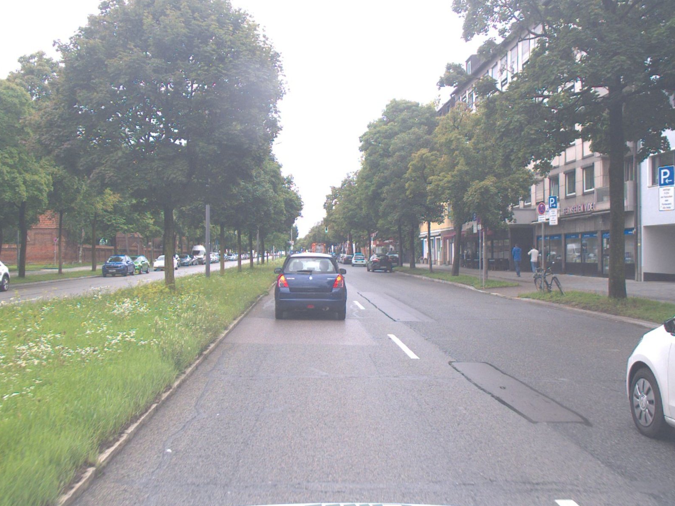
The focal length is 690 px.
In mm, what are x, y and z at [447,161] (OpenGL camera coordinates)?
(6225, 4965, -39063)

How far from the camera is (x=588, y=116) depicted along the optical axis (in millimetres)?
19098

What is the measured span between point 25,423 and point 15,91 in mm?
33105

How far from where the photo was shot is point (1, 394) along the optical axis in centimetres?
561

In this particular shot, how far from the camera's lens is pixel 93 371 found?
623 cm

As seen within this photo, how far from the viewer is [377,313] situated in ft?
58.3

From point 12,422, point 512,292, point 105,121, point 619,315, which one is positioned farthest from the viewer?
point 512,292

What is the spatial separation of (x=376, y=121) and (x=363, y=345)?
154 ft

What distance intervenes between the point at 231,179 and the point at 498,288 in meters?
13.6

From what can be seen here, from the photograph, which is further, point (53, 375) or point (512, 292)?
point (512, 292)

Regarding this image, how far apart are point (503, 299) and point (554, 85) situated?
29.0ft

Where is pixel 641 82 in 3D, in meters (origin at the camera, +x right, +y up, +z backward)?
(7.33, 3.93, -16.70)

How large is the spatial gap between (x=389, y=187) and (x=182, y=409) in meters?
40.6

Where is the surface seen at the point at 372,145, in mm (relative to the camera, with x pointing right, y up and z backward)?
(2754, 8019, -53914)

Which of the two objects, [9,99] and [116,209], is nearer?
[9,99]

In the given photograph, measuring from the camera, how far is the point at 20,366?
6.94m

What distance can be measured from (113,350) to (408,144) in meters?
41.4

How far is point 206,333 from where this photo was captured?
33.3ft

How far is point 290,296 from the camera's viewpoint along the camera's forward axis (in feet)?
49.4

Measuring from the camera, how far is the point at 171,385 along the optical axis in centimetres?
716

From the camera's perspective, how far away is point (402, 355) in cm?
1040

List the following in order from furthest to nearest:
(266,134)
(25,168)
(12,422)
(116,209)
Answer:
1. (116,209)
2. (25,168)
3. (266,134)
4. (12,422)

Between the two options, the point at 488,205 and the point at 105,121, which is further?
the point at 488,205
